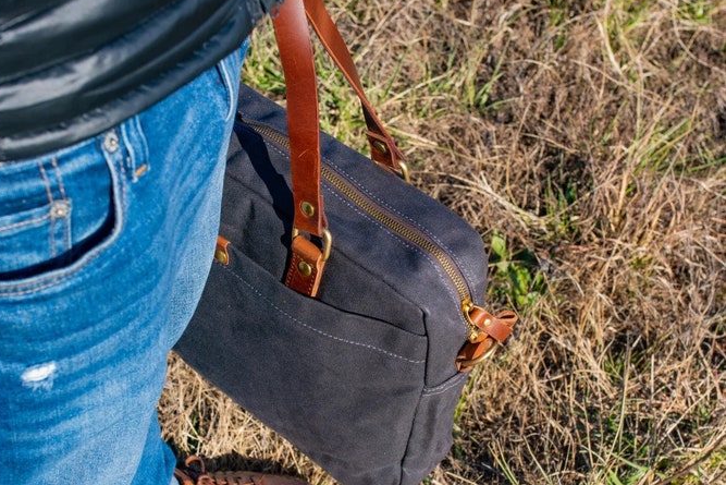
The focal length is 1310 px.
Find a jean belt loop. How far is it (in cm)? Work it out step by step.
Location: (134, 146)
Opposite edges: (131, 117), (139, 177)
Size in the image = √((139 - 131)² + (177 - 117)²) = 61 px
True size ≈ 4.1 cm
Depth = focal length · true size / size in the image = 1310 · 4.1 / 61 = 88.0 cm
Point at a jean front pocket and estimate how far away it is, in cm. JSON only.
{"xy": [3, 217], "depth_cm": 86.4}
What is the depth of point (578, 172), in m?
1.874
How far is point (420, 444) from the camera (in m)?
1.421
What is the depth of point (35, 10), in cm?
81.7
